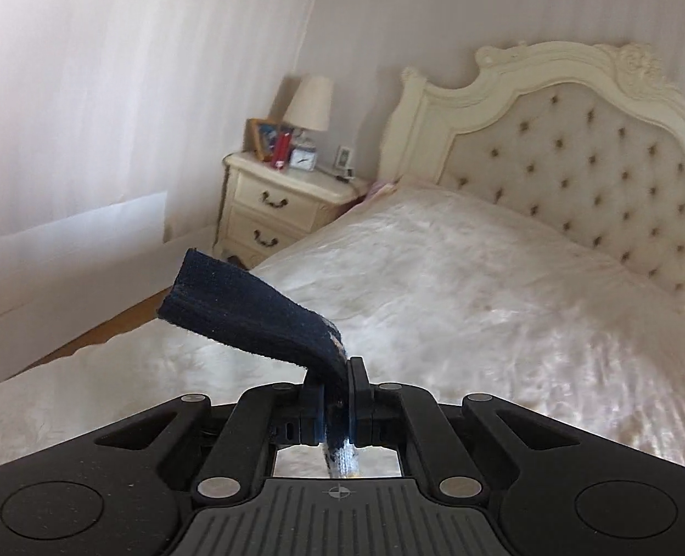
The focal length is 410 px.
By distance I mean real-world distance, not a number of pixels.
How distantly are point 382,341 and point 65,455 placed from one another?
0.584 meters

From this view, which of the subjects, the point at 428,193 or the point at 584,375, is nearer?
the point at 584,375

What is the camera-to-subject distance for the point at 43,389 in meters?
0.311

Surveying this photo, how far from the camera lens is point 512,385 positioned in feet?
2.082

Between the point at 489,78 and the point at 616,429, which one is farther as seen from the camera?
the point at 489,78

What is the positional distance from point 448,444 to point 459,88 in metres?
1.651

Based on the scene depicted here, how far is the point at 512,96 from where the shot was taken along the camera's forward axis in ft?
4.522

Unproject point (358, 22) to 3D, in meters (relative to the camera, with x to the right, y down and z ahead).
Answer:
(0.071, -1.133, 1.551)

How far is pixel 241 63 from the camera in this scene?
1.381 metres

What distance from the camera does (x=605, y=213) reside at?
137.4cm

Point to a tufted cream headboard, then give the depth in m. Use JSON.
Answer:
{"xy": [590, 171], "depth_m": 1.350}

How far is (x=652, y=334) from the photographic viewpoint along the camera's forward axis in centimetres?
102.3

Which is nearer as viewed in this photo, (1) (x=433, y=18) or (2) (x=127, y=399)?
(2) (x=127, y=399)

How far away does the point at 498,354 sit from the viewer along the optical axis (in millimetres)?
708

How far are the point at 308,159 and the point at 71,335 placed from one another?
3.709 feet

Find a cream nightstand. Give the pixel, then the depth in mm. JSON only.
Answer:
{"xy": [278, 210], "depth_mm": 1564}

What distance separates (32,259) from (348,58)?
1478 millimetres

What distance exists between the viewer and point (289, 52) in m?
1.620

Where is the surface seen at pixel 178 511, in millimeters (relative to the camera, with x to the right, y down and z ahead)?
(-26, 38, 54)

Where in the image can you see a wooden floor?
(124, 325)
